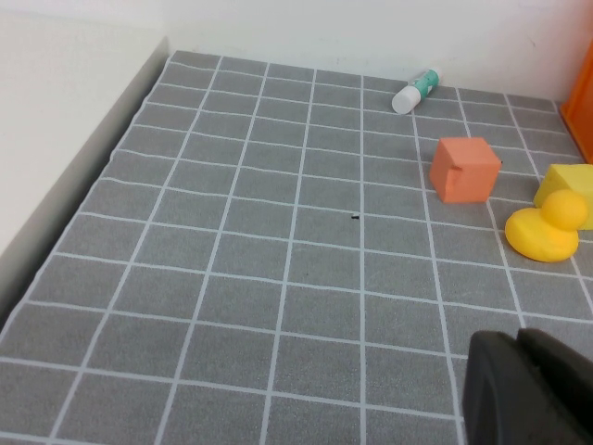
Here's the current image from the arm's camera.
Q: Find the depth of pixel column 139, row 67. (in cm) Digits only.
A: 52.2
Q: depth of pixel column 97, row 108
(in cm) Digits only.
A: 46.2
Q: How far does the camera sit from pixel column 161, row 283 in cm? Digits only.
A: 33.9
Q: how about pixel column 492, row 179, is it farther than 88 centimeters from the camera
(Y/N)
A: N
Q: please estimate depth for pixel column 536, row 202
(in cm) Digits only.
A: 42.8
